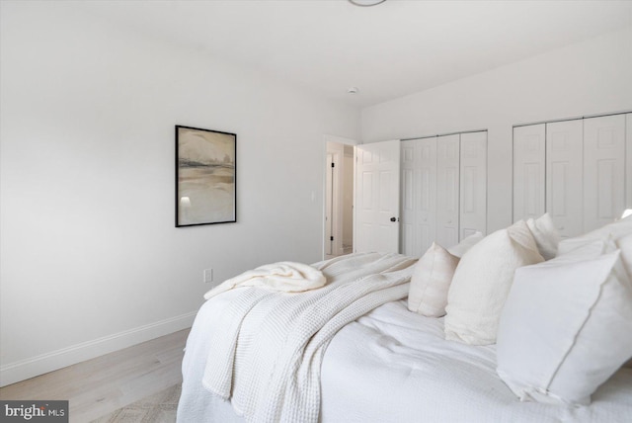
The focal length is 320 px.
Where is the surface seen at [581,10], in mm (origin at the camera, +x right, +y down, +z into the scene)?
(2052, -1556, 2439)

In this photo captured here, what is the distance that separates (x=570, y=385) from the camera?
2.47 feet

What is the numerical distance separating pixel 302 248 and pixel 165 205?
5.93 feet

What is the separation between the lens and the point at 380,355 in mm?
1071

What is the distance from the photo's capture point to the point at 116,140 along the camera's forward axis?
255 centimetres

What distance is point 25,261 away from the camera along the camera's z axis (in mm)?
2170

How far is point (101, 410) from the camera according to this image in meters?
1.86

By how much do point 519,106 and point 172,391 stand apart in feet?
13.5

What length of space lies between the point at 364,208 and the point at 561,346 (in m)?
4.13

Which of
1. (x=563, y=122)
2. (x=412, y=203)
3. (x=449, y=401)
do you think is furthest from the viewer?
(x=412, y=203)

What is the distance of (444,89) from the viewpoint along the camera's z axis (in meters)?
3.98

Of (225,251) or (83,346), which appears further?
(225,251)

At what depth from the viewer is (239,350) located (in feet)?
4.26

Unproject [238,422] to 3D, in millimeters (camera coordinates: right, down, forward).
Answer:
(-317, 862, 1288)

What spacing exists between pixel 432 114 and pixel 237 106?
248cm

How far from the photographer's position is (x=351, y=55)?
3.14 meters

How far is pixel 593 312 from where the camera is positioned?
2.34ft

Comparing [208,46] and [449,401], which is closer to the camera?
[449,401]

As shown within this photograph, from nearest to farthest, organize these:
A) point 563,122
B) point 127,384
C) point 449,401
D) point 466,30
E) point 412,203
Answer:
point 449,401 → point 127,384 → point 466,30 → point 563,122 → point 412,203

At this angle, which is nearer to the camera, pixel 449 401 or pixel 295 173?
pixel 449 401

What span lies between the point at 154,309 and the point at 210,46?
247 cm

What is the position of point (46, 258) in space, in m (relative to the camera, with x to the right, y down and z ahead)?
(-1.93, 0.34, 2.26)

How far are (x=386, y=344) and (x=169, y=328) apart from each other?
245 centimetres
